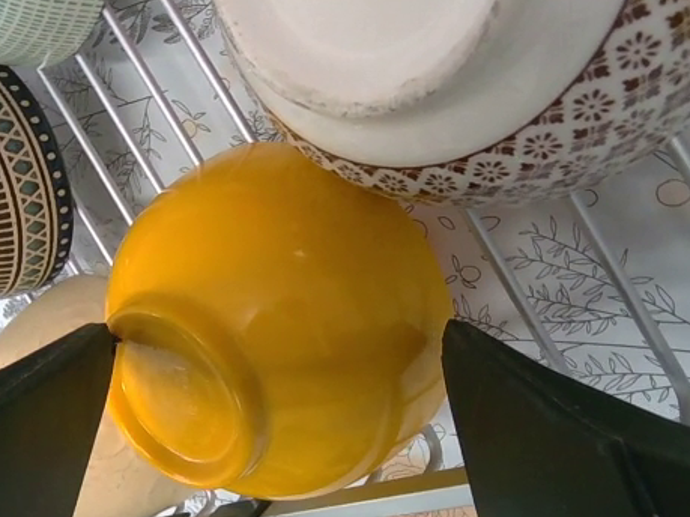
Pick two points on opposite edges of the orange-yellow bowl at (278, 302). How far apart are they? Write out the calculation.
Physical size ≈ 9.5 cm
Opposite edges: (279, 145), (279, 498)
Apparent size = 498 - 145 = 353 px
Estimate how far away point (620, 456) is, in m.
0.071
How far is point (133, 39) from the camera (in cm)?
25.0
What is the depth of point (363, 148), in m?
0.106
